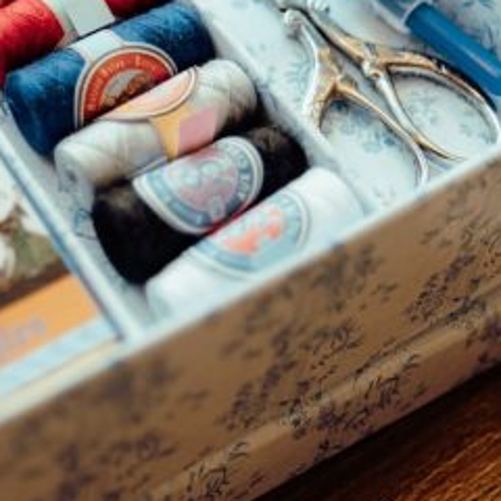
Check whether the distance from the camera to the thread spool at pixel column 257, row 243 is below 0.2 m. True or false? False.
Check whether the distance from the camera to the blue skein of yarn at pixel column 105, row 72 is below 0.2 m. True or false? False.
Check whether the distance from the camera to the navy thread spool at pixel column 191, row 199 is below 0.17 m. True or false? False.
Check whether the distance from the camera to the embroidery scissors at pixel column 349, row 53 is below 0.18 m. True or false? False.
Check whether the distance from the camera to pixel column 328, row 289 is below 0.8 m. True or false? True.
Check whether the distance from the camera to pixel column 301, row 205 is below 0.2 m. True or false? False.
